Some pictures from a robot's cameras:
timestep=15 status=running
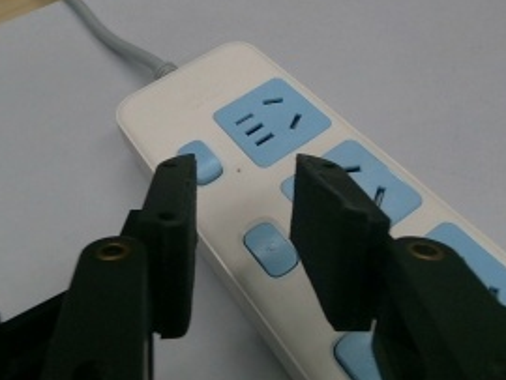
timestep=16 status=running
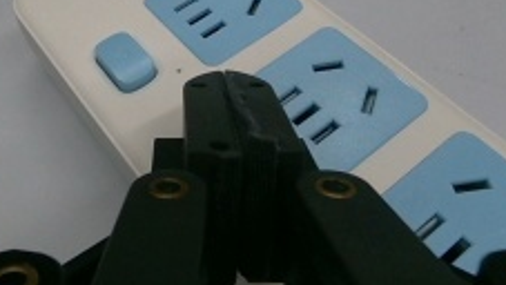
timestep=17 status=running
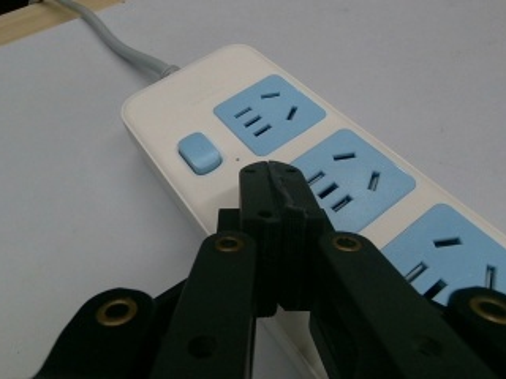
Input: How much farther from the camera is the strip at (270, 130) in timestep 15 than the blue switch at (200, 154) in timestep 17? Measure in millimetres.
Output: 26
